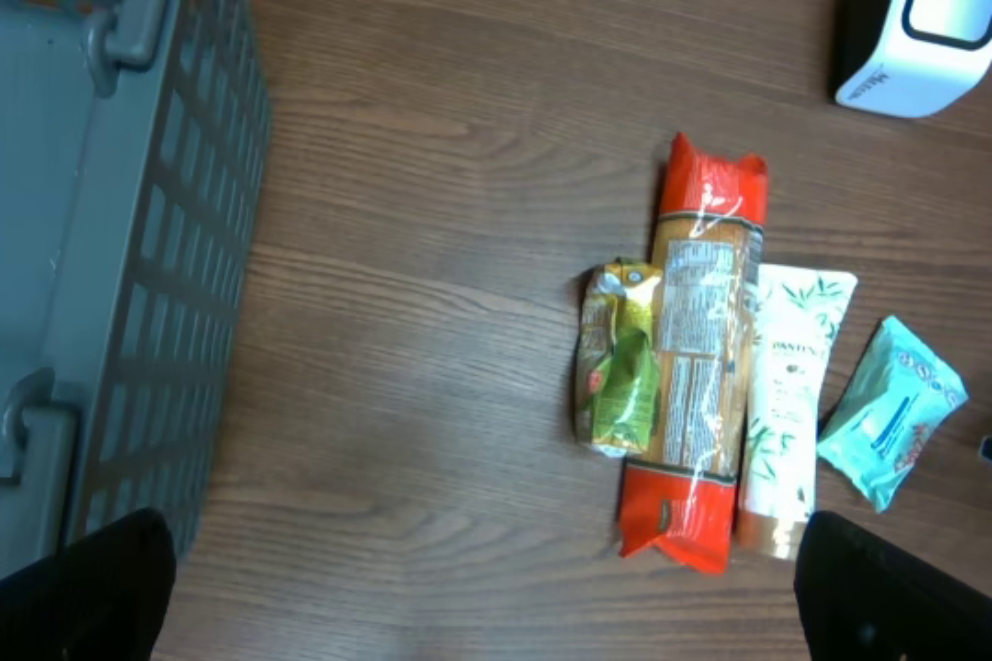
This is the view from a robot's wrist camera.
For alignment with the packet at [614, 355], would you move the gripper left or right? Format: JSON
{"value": "right"}

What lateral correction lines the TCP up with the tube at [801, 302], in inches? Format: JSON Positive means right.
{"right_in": 9}

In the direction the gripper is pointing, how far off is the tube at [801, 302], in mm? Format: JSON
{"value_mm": 334}

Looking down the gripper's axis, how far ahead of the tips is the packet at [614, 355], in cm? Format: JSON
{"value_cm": 28}

